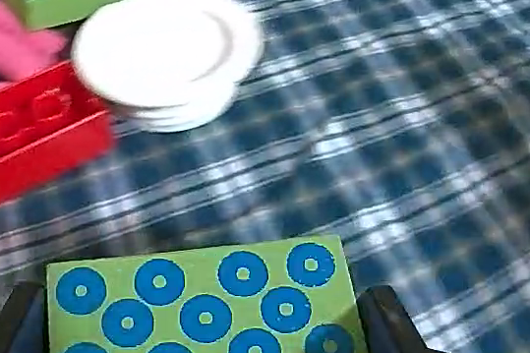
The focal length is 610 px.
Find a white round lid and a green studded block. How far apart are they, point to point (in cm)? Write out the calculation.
White round lid: pixel (163, 48), depth ~ 21.6 cm
Green studded block: pixel (224, 323), depth ~ 10.9 cm
Offset across the image ~ 6.8 cm
Depth offset = 21.6 - 10.9 = 10.7 cm
Distance = sqrt(offset across the image**2 + depth offset**2) = sqrt(6.8**2 + 10.7**2) = 12.7 cm
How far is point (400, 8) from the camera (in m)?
0.26
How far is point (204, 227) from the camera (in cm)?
18.9
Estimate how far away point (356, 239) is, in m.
0.18
